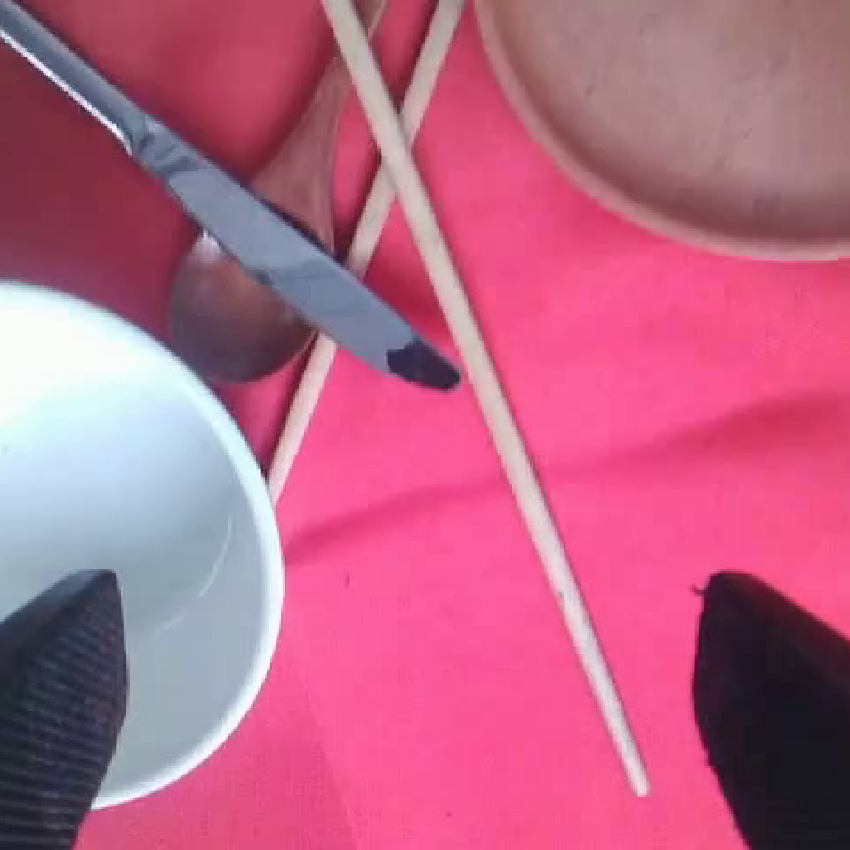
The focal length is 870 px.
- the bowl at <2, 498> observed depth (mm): 244
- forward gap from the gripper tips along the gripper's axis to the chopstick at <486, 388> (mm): 113
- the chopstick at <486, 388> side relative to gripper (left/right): right
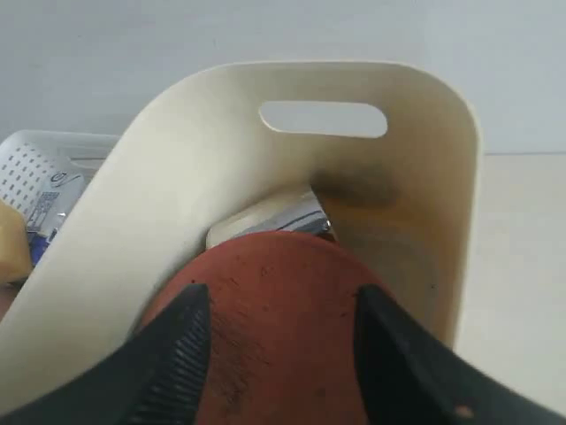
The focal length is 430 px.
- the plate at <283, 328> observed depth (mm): 211
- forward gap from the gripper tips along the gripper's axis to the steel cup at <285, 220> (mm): 133
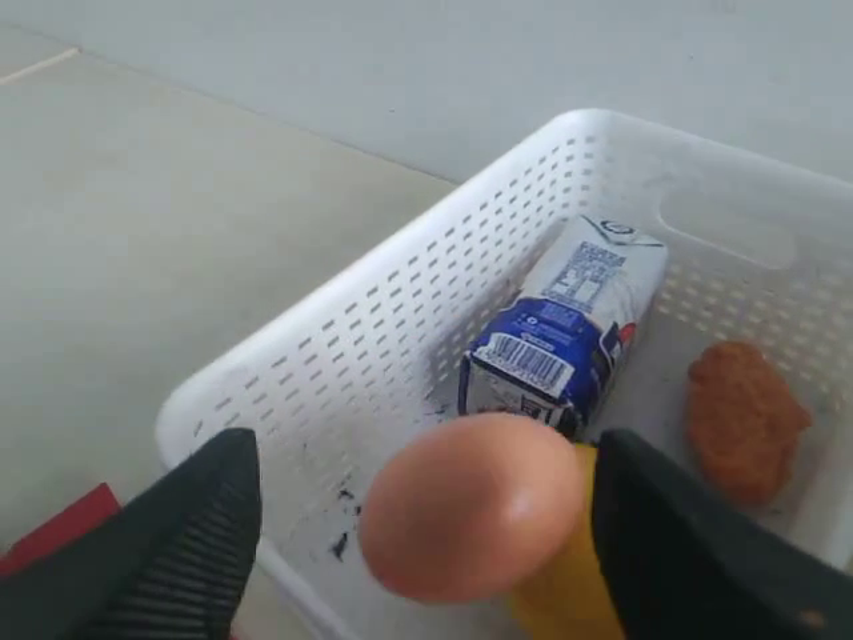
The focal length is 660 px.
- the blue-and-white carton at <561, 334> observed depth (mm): 231
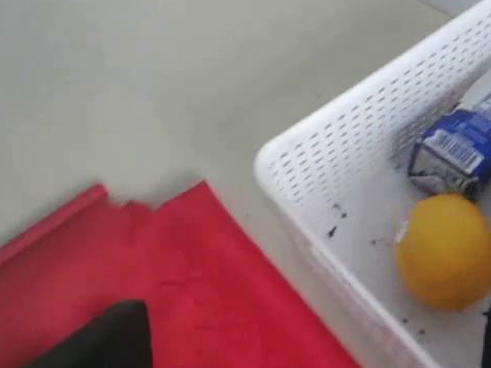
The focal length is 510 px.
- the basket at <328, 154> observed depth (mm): 286
